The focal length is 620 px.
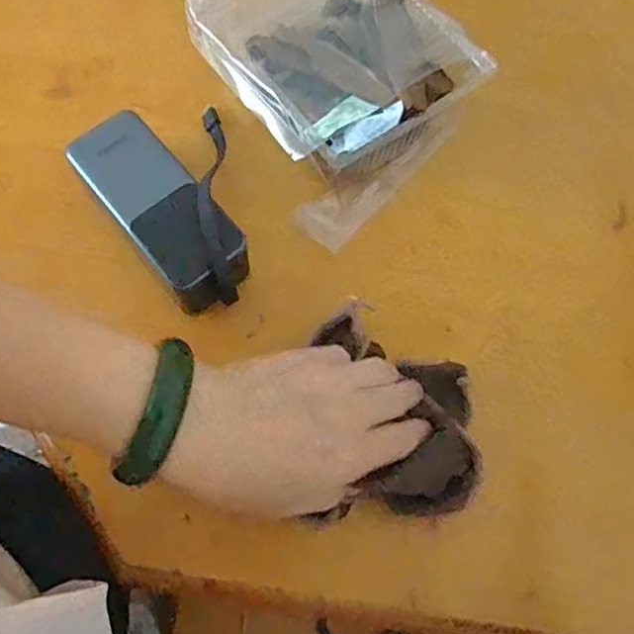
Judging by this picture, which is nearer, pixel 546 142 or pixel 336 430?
pixel 336 430

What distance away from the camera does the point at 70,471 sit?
0.36 metres

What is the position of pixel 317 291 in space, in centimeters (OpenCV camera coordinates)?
(-0.1, -1.7, 40.9)

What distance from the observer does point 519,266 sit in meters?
0.43

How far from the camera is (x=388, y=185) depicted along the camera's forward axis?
43.2cm

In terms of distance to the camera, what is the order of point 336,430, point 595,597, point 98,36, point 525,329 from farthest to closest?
point 98,36
point 525,329
point 595,597
point 336,430

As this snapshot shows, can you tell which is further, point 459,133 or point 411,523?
point 459,133

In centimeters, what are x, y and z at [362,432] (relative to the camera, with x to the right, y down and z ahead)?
(2.2, 5.7, 31.6)

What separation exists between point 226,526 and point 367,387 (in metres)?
0.12

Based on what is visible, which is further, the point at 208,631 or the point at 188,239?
the point at 208,631

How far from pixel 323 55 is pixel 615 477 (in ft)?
1.04

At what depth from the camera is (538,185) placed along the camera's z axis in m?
0.44

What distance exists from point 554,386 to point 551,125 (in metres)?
0.19

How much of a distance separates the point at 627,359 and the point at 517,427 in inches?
3.21

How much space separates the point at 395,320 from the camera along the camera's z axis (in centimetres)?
41.1

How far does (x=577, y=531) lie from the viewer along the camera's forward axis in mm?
383

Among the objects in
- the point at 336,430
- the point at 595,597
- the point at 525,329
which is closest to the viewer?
the point at 336,430

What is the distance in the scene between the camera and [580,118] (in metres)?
0.46

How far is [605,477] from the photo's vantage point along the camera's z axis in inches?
15.55

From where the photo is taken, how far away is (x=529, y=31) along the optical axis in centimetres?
48.8

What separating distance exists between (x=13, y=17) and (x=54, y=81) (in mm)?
80

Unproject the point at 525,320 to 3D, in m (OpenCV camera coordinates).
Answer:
(0.135, 0.002, 0.422)

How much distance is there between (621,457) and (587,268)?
0.393 feet
